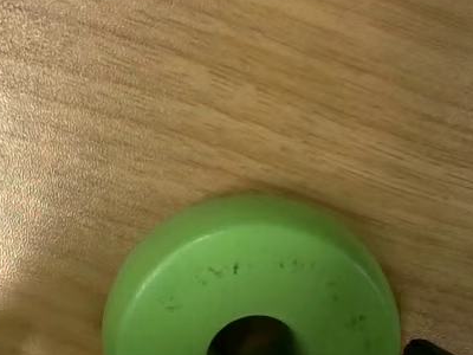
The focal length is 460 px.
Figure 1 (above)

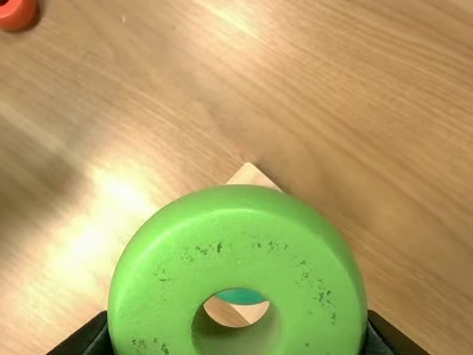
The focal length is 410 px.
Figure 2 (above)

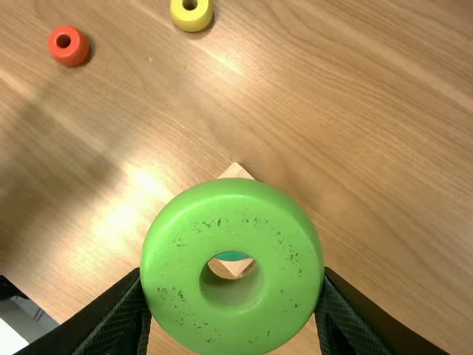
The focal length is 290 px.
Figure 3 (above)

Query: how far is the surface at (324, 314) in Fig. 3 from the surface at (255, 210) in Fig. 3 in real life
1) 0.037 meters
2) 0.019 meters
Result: 1
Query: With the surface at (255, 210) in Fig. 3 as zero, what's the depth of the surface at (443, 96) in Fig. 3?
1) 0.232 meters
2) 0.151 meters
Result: 1
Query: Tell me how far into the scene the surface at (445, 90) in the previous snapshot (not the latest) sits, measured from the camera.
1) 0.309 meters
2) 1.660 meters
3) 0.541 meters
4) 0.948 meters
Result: 1
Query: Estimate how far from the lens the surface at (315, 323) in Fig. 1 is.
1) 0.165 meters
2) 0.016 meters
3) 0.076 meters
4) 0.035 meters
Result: 3
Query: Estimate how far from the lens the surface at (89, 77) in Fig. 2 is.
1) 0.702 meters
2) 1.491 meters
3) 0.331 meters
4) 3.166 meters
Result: 3
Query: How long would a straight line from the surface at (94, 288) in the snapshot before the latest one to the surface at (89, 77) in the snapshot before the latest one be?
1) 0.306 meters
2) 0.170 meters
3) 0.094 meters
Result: 2
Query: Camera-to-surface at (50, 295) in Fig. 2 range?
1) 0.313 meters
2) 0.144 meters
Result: 1
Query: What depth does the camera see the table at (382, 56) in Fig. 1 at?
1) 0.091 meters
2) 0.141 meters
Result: 1
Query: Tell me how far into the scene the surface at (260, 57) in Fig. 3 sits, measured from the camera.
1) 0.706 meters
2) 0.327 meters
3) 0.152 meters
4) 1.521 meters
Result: 2
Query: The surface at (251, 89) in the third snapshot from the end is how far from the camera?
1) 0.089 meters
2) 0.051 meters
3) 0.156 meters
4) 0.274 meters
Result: 1
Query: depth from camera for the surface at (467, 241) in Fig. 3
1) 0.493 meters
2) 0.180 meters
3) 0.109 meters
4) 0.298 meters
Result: 4
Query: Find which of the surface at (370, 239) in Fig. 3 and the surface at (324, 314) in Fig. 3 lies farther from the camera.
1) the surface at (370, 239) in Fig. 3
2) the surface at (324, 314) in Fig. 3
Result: 1
